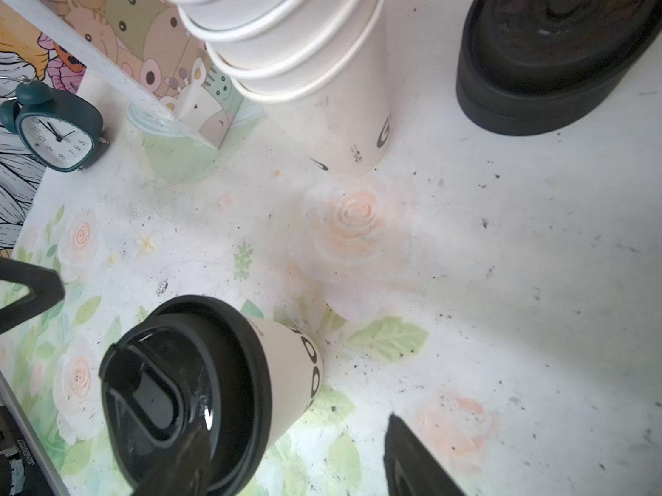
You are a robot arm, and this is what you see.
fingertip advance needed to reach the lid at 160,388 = 2.4 centimetres
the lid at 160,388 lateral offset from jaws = left: 5.9 centimetres
